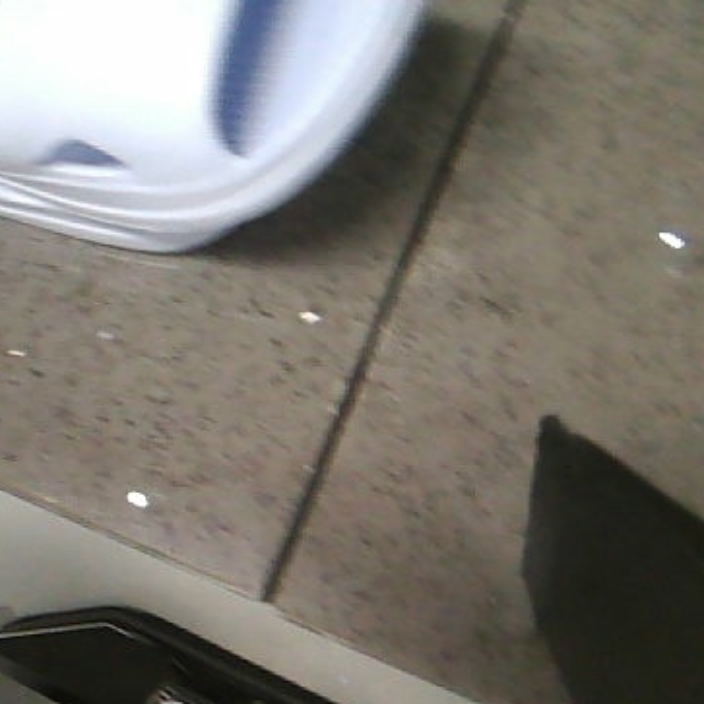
Right now, the slipper is 7 inches from the gripper tips.
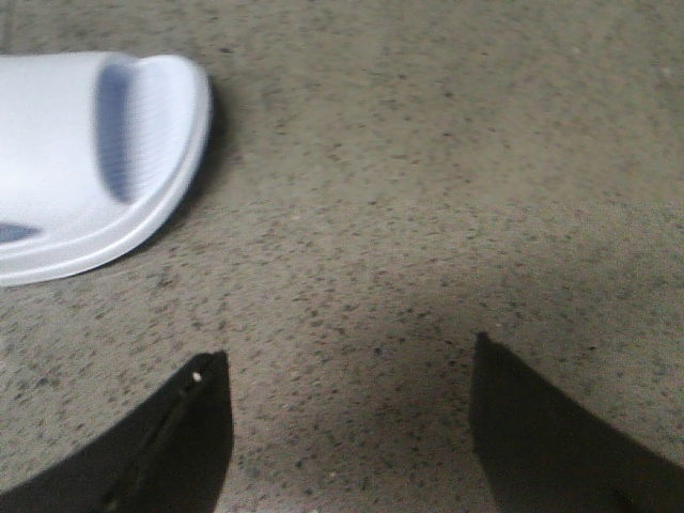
Right now, the slipper @ column 103, row 128 is 7 inches from the gripper tips.
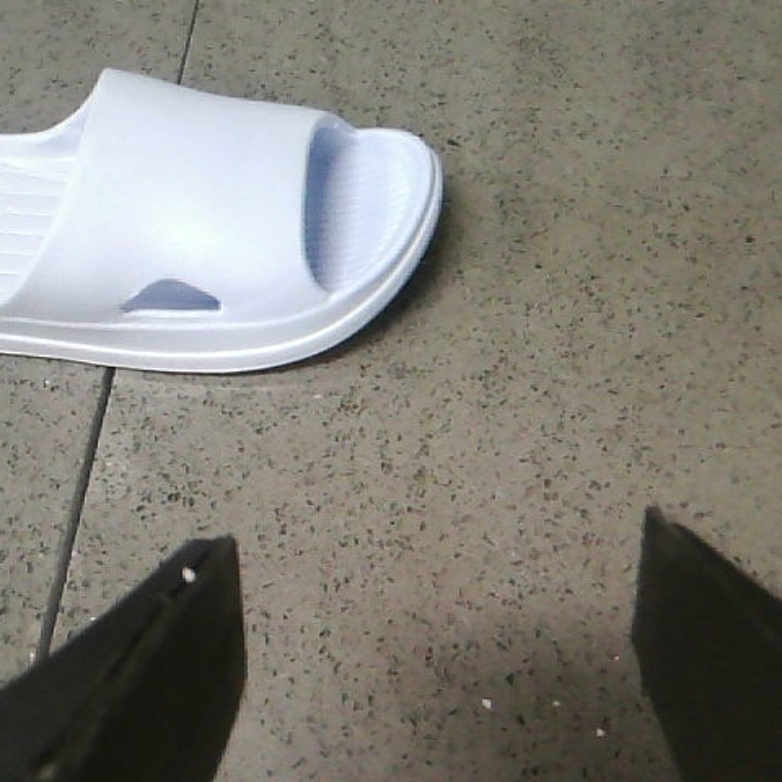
Right now, the slipper @ column 181, row 228 is 7 inches from the gripper tips.
